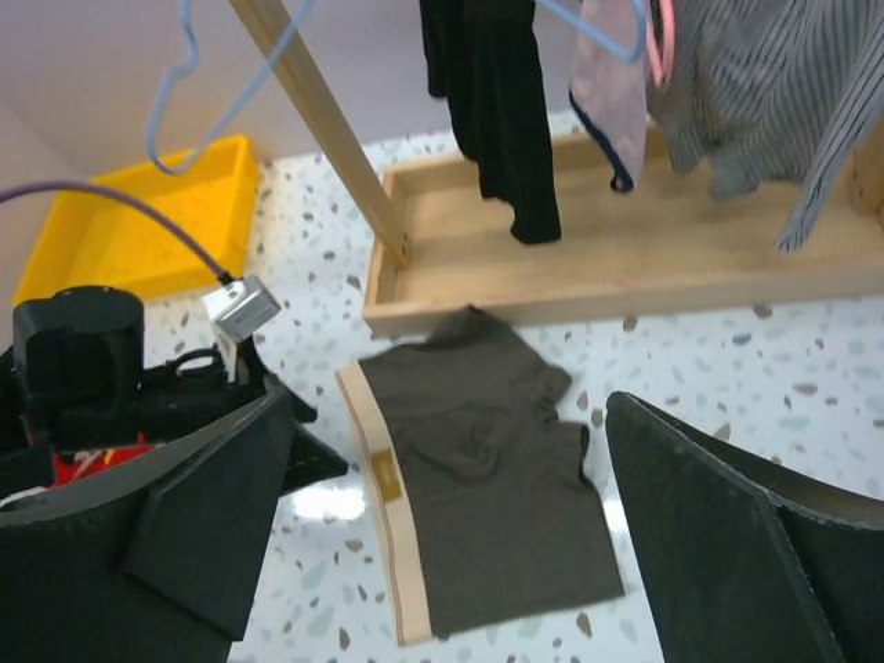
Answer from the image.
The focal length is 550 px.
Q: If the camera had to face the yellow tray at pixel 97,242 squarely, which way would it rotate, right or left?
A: left
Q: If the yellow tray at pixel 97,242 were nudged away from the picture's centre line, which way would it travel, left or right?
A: left
